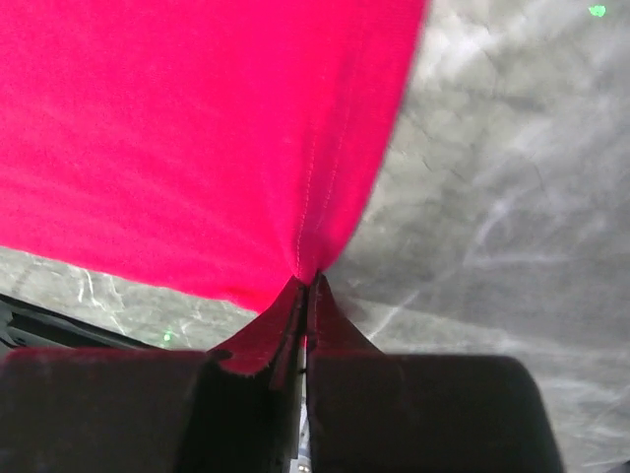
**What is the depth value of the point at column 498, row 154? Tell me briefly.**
Looking through the camera, the point at column 498, row 154 is about 9.9 cm away.

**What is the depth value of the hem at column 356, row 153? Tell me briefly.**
Looking through the camera, the hem at column 356, row 153 is about 11.0 cm away.

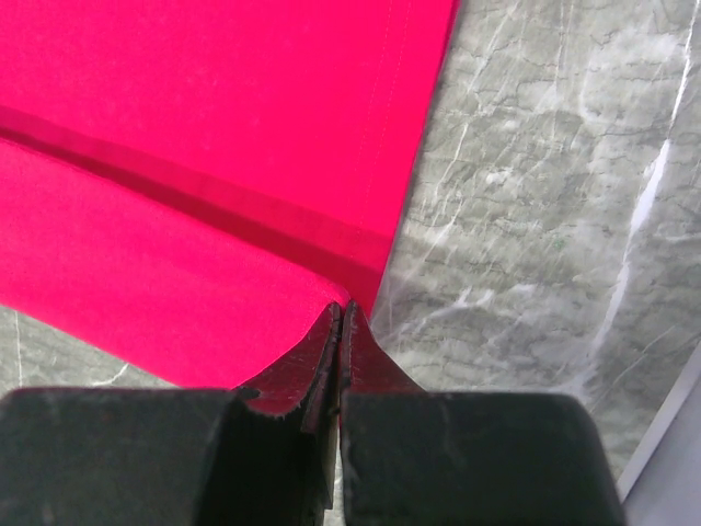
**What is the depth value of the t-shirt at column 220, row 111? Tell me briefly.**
Looking through the camera, the t-shirt at column 220, row 111 is about 17.9 cm away.

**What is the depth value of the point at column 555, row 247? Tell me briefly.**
Looking through the camera, the point at column 555, row 247 is about 16.0 cm away.

